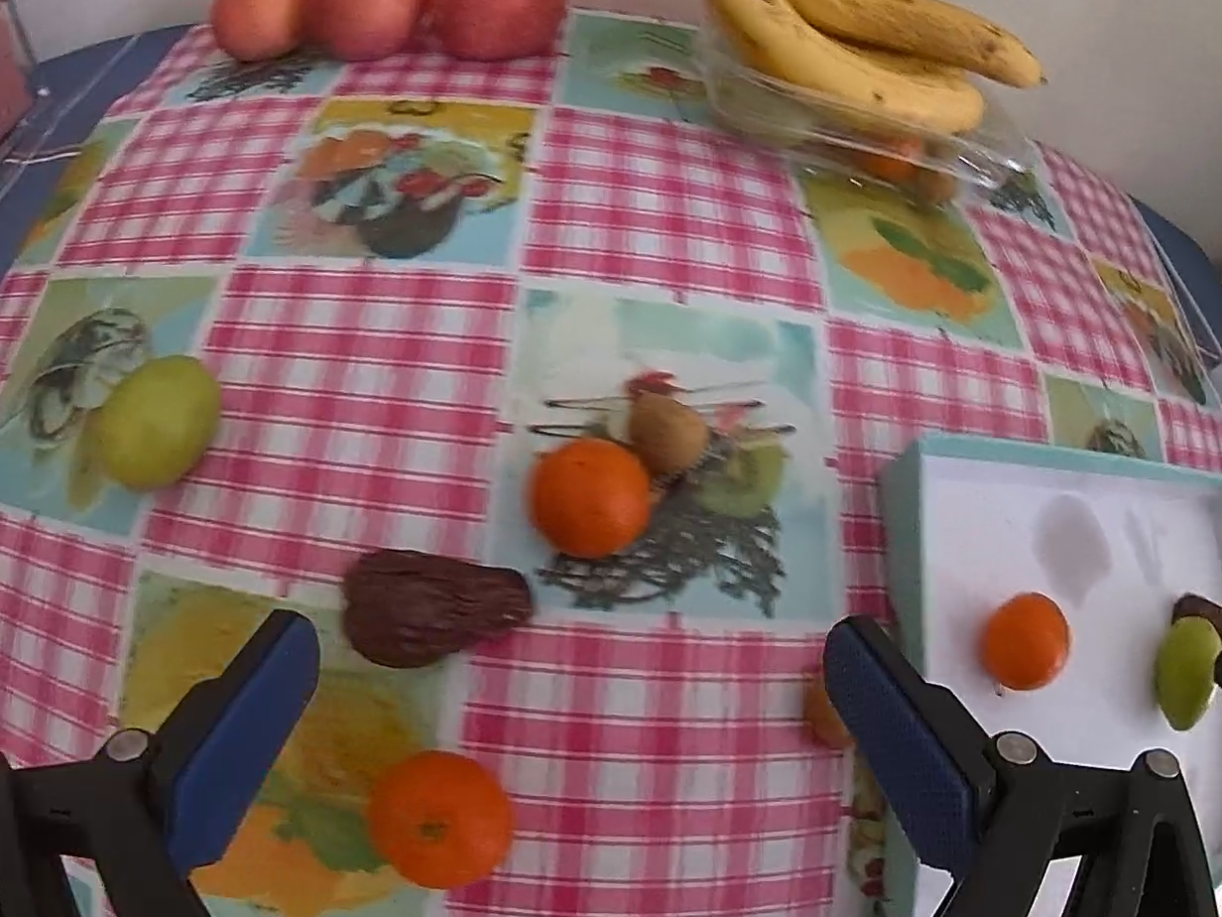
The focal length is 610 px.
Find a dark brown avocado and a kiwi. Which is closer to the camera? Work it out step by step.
Dark brown avocado: pixel (432, 607), depth ≈ 15.3 cm
Kiwi: pixel (668, 434), depth ≈ 18.4 cm
Depths: 15.3 < 18.4
Closer to the camera: dark brown avocado
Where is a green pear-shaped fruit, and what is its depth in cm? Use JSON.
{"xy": [157, 421], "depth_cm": 16.2}
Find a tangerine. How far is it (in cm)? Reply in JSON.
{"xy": [439, 818], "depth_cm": 12.5}
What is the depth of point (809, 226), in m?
0.250
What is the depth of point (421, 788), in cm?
12.9
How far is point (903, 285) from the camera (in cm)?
23.9
